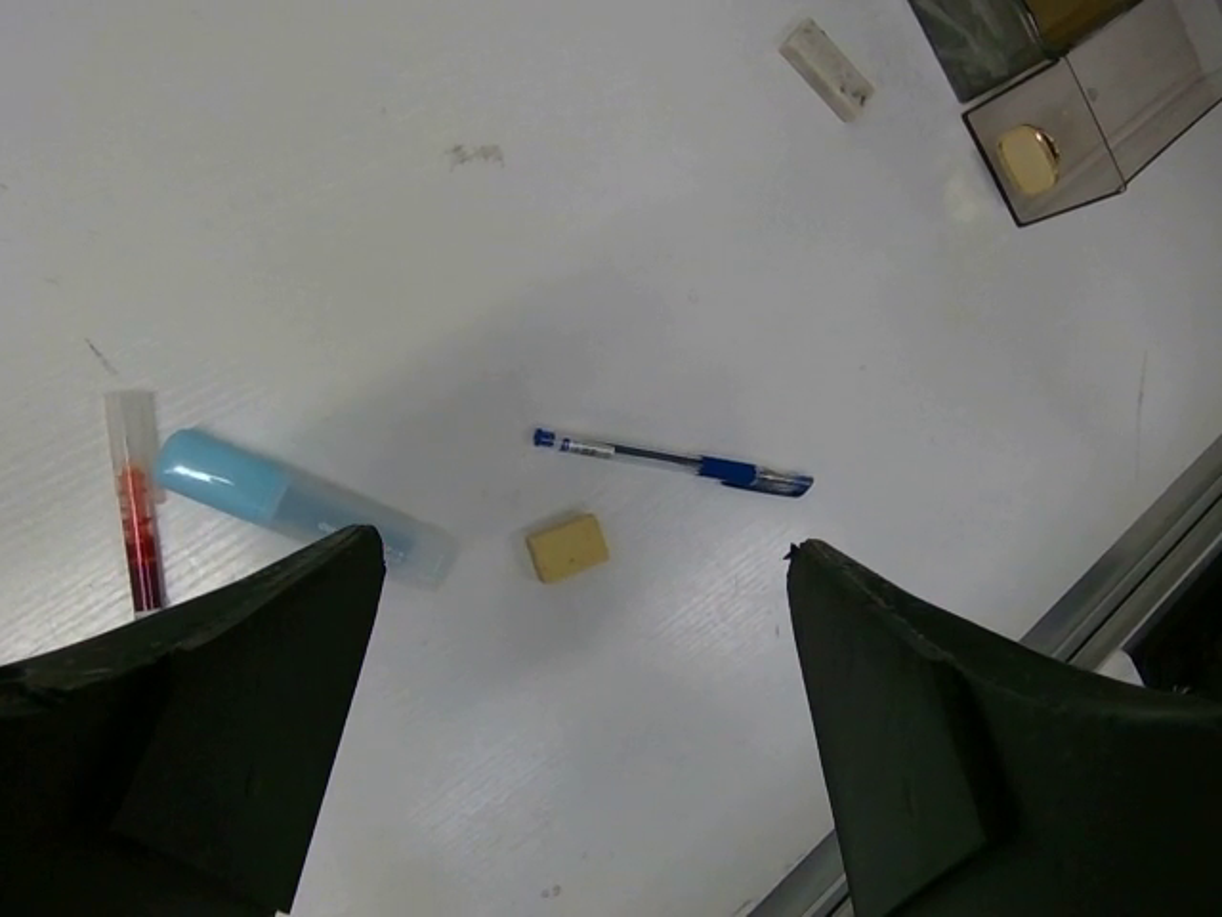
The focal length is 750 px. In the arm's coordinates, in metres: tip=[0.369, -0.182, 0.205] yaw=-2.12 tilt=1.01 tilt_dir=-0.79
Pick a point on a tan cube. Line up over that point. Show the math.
Tan cube: at (566, 549)
Going straight down, the gripper lands at: (442, 534)
Offset right in the picture ≈ 0.054 m
Offset up in the picture ≈ -0.006 m
Picture right, in the arm's axes = (cos(yaw), sin(yaw)) = (cos(-2.12), sin(-2.12)) = (-0.522, -0.853)
Picture up, in the arm's axes = (-sin(yaw), cos(yaw)) = (0.853, -0.522)
Move = offset right × picture right + offset up × picture up = 0.054 × (-0.522, -0.853) + (-0.006) × (0.853, -0.522) = (-0.033, -0.043) m
New position = tip + move = (0.369, -0.182) + (-0.033, -0.043) = (0.336, -0.225) m
Length of the move = √((-0.033)² + (-0.043)²) = 0.054 m
Lined up before the move (within 0.02 m)? 0.054 ≥ 0.02, so no
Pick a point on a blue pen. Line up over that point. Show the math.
Blue pen: at (745, 476)
Going straight down, the gripper lands at: (442, 534)
Offset right in the picture ≈ 0.147 m
Offset up in the picture ≈ 0.029 m
Picture right, in the arm's axes = (cos(yaw), sin(yaw)) = (cos(-2.12), sin(-2.12)) = (-0.522, -0.853)
Picture up, in the arm's axes = (-sin(yaw), cos(yaw)) = (0.853, -0.522)
Move = offset right × picture right + offset up × picture up = 0.147 × (-0.522, -0.853) + 0.029 × (0.853, -0.522) = (-0.052, -0.141) m
New position = tip + move = (0.369, -0.182) + (-0.052, -0.141) = (0.317, -0.323) m
Length of the move = √((-0.052)² + (-0.141)²) = 0.150 m
Lined up before the move (within 0.02 m)? 0.150 ≥ 0.02, so no
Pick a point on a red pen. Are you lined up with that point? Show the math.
Red pen: at (128, 409)
Going straight down, the gripper lands at: (442, 534)
Offset right in the picture ≈ -0.121 m
Offset up in the picture ≈ 0.047 m
Picture right, in the arm's axes = (cos(yaw), sin(yaw)) = (cos(-2.12), sin(-2.12)) = (-0.522, -0.853)
Picture up, in the arm's axes = (-sin(yaw), cos(yaw)) = (0.853, -0.522)
Move = offset right × picture right + offset up × picture up = -0.121 × (-0.522, -0.853) + 0.047 × (0.853, -0.522) = (0.103, 0.079) m
New position = tip + move = (0.369, -0.182) + (0.103, 0.079) = (0.472, -0.103) m
Length of the move = √(0.103² + 0.079²) = 0.130 m
Lined up (within 0.02 m)? 0.130 ≥ 0.02, so no
